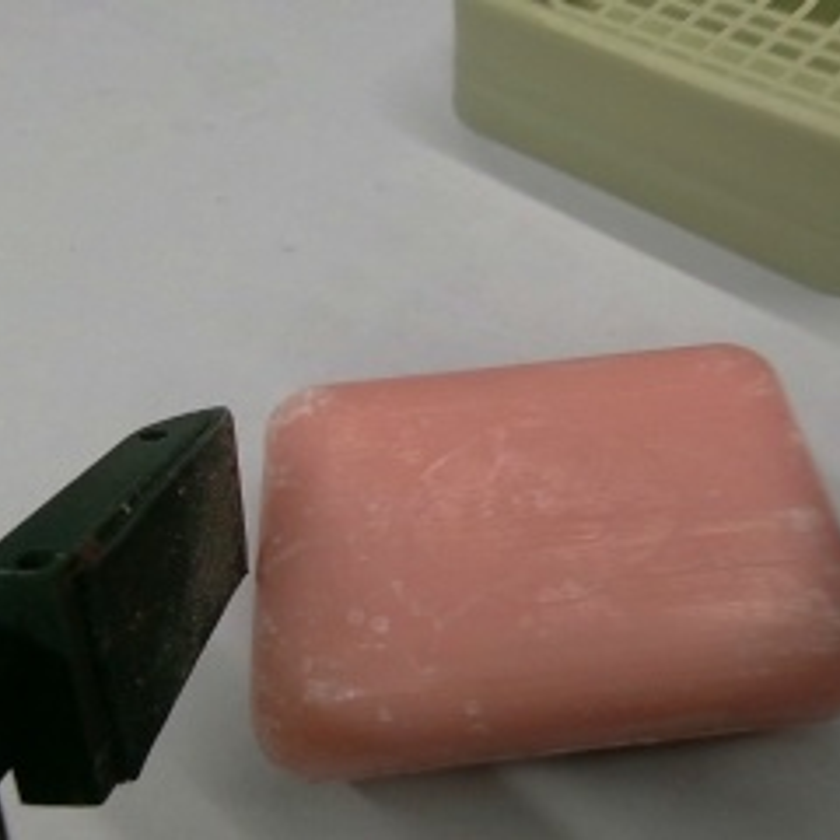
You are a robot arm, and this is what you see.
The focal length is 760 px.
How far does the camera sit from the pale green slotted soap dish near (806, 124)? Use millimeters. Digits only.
134

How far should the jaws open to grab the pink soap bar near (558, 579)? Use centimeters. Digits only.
4.6

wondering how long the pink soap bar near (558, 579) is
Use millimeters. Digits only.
66

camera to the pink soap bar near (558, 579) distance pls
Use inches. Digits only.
3.3

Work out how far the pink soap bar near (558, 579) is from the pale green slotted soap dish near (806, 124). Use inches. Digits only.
3.9

